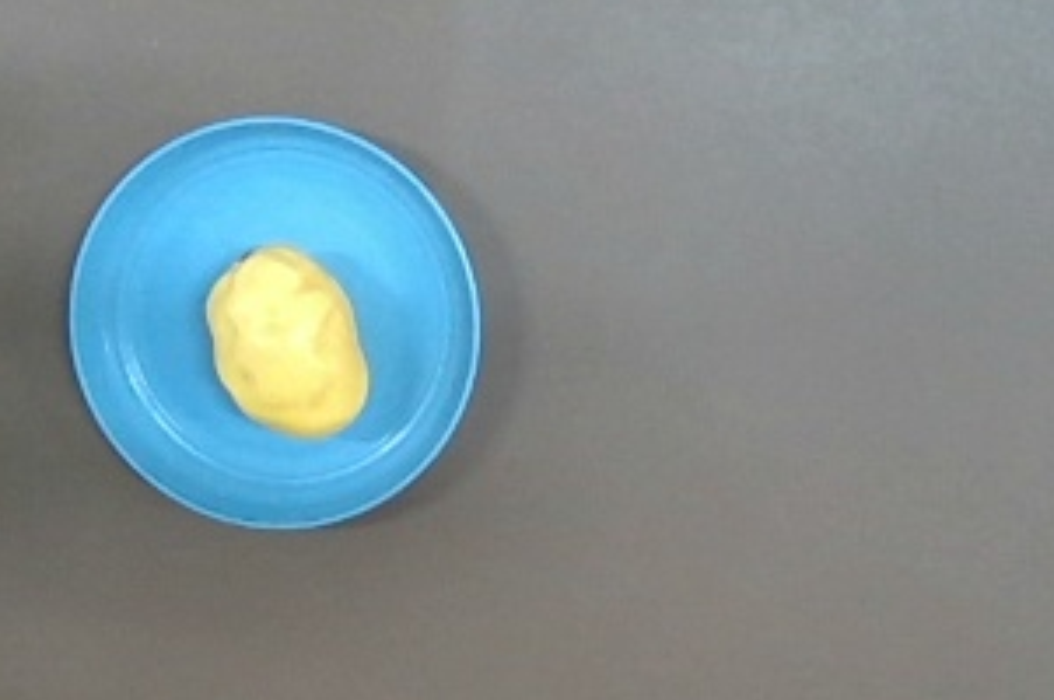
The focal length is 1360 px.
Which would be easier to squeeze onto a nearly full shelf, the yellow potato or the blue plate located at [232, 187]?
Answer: the yellow potato
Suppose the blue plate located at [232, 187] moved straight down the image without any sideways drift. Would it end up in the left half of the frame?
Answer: yes
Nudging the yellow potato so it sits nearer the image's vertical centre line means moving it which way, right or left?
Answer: right
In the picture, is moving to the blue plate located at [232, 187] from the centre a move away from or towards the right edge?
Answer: away from
